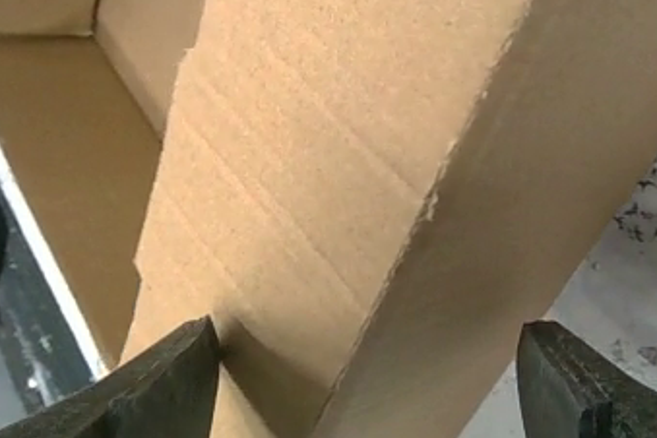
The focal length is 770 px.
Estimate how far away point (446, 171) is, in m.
0.099
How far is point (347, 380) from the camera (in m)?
0.123
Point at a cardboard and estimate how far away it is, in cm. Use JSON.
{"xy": [466, 18], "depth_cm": 9.1}
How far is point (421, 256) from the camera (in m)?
0.110
